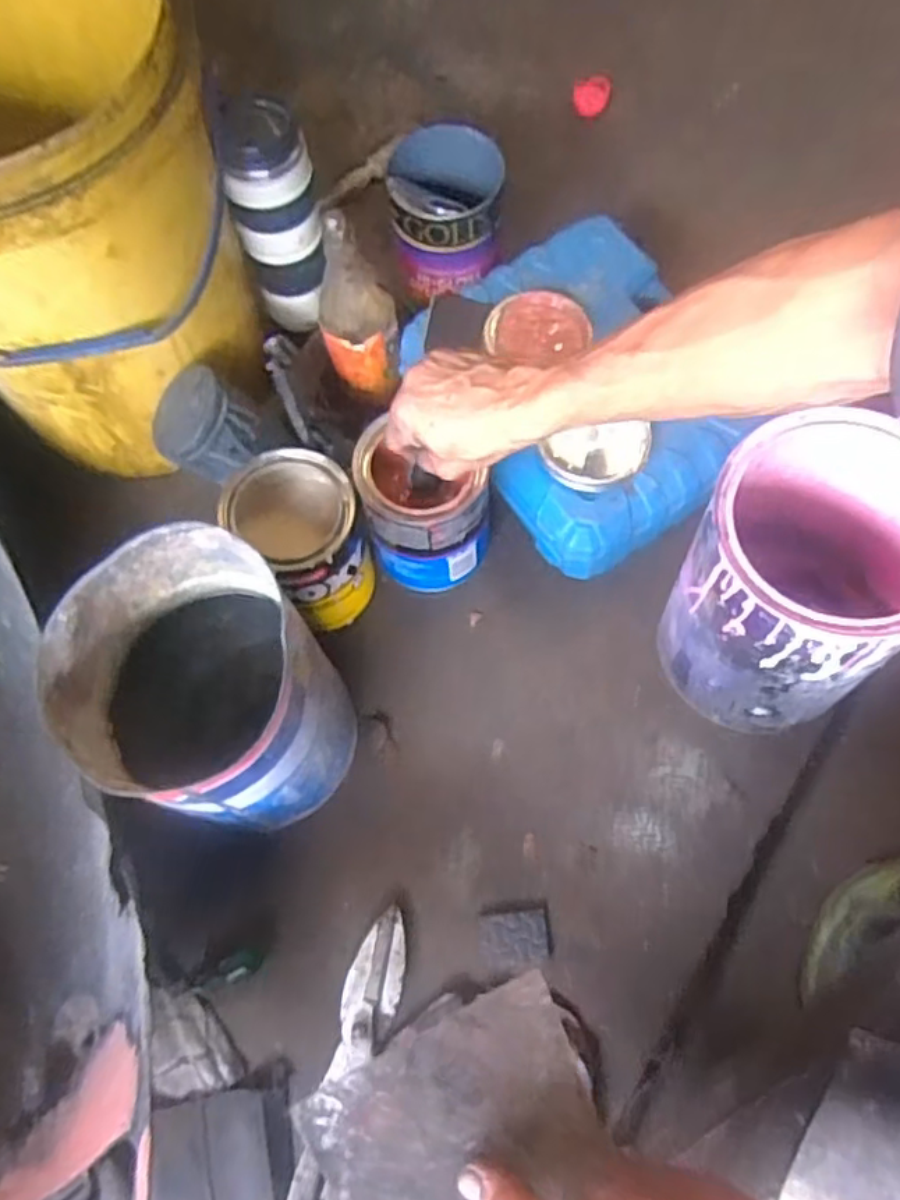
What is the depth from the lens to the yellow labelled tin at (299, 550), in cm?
66.0
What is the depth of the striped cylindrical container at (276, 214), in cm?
68.6
